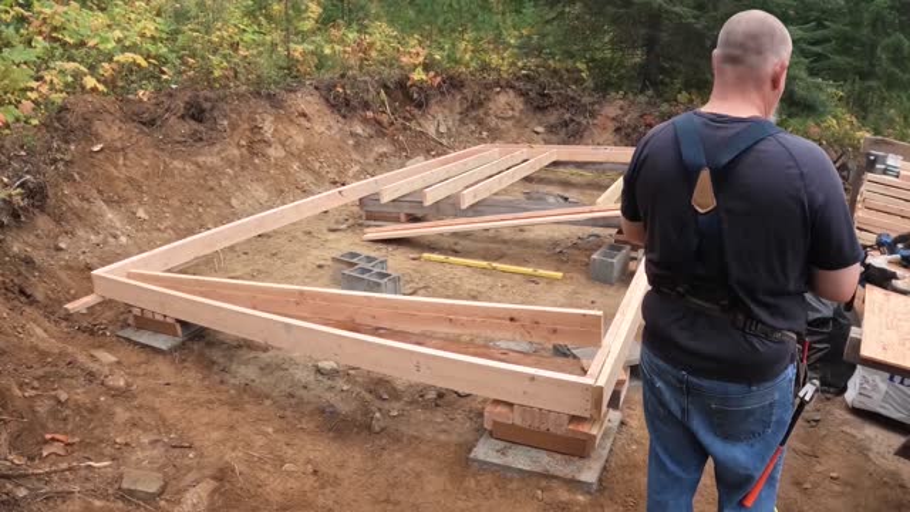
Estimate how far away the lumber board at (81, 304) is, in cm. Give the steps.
Edge pixels: (66, 312), (103, 296)
Actual size ≈ 27.9 cm
Size in pixels = sqrt((103 - 66)^2 + (312 - 296)^2) = 40 px
Focal length ≈ 670 px
Distance = focal length * actual size / size in pixels = 670 * 27.9 / 40 = 467.3 cm
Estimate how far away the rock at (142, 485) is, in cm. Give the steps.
Edge pixels: (120, 481), (165, 487)
Actual size ≈ 22.1 cm
Size in pixels = sqrt((165 - 120)^2 + (487 - 481)^2) = 45 px
Distance = focal length * actual size / size in pixels = 670 * 22.1 / 45 = 329.0 cm
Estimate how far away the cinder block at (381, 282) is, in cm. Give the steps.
Edge pixels: (365, 279), (400, 282)
Actual size ≈ 28.2 cm
Size in pixels = sqrt((400 - 365)^2 + (282 - 279)^2) = 35 px
Distance = focal length * actual size / size in pixels = 670 * 28.2 / 35 = 539.8 cm
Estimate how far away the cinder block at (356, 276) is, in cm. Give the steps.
Edge pixels: (341, 271), (374, 271)
Actual size ≈ 26.9 cm
Size in pixels = 374 - 341 = 33 px
Distance = focal length * actual size / size in pixels = 670 * 26.9 / 33 = 546.2 cm
